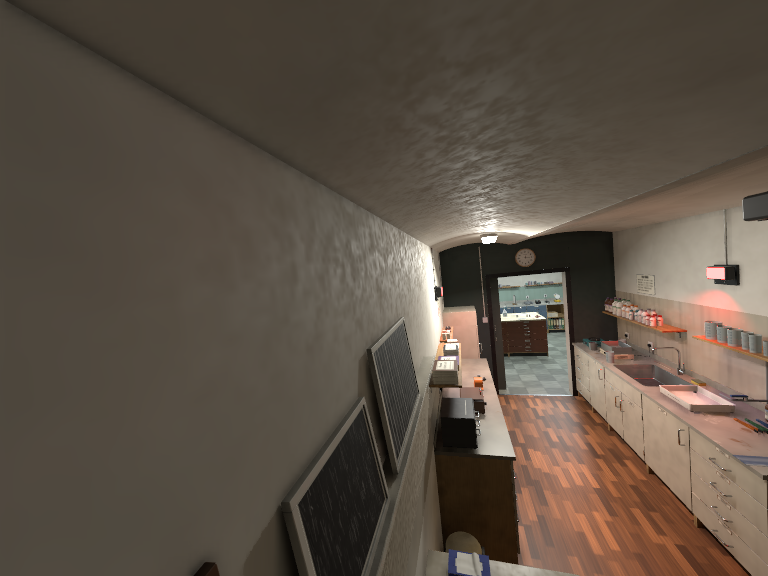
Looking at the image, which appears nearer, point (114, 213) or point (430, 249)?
point (114, 213)

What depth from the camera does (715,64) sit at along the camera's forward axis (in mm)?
497

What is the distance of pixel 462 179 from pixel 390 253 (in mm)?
469

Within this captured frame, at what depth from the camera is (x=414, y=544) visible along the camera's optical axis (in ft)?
4.269

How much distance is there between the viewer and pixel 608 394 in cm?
348.1

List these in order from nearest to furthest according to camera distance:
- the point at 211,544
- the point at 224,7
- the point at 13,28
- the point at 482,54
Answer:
the point at 13,28 < the point at 224,7 < the point at 211,544 < the point at 482,54

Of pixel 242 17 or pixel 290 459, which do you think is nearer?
pixel 242 17

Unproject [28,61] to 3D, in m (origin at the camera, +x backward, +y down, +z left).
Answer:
(-0.216, -0.178, 0.279)

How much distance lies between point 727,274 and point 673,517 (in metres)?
2.152

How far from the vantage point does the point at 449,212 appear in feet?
5.251

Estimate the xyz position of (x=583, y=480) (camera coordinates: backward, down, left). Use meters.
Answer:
(-2.849, 1.996, -2.068)

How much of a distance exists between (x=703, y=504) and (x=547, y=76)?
11.349 ft

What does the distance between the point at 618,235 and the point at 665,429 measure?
2.735m

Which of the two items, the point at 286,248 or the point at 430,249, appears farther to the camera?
the point at 430,249

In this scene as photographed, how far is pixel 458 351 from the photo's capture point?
276.3 cm

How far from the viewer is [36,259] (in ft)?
0.693

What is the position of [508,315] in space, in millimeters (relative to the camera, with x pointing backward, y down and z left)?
(-7105, 711, -3219)

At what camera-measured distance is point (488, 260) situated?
15.420 ft

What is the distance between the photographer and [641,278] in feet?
11.886

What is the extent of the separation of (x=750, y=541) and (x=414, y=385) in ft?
8.456

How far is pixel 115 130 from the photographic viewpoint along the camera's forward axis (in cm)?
26.9

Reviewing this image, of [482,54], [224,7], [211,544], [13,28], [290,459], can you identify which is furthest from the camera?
[290,459]

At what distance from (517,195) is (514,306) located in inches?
306.86
